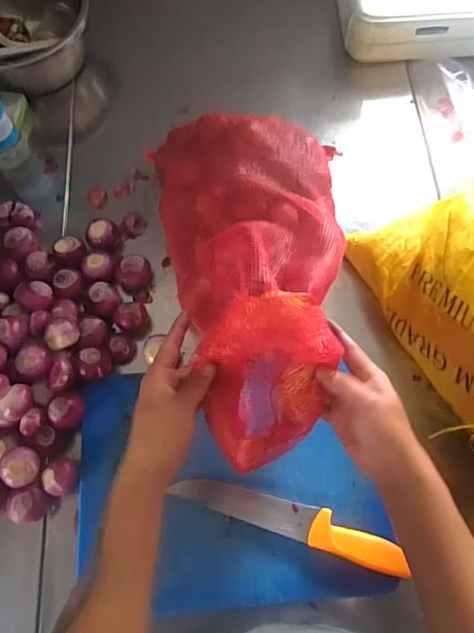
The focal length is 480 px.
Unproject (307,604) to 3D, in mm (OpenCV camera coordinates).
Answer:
(86, 349, 583)

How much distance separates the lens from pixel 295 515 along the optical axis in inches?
24.13

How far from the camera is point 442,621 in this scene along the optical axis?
0.431 metres

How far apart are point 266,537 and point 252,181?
18.25 inches

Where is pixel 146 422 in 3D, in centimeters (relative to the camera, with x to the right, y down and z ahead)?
(-9.0, 10.5, 47.7)

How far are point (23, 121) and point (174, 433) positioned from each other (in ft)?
2.150

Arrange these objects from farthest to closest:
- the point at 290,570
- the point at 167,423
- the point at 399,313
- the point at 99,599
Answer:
the point at 399,313, the point at 290,570, the point at 167,423, the point at 99,599

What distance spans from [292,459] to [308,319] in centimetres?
26.6

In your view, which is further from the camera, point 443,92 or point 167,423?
point 443,92

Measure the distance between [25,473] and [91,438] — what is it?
0.298 ft

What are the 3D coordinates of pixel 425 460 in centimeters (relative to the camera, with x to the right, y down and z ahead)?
(18.3, 14.0, 46.6)

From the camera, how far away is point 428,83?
2.782ft

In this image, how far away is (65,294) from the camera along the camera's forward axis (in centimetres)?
70.9

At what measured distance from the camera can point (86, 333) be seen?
2.224ft

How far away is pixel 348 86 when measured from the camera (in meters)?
0.865

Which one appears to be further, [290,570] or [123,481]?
[290,570]

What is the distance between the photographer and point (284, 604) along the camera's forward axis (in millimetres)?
578

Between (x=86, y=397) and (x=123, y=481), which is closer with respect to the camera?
(x=123, y=481)

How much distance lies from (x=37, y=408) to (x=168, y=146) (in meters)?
0.425

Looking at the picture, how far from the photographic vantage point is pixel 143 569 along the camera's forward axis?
440 millimetres

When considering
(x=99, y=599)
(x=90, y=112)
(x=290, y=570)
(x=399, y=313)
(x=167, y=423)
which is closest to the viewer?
(x=99, y=599)

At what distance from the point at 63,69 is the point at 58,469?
0.676m

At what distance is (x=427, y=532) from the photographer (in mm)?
453
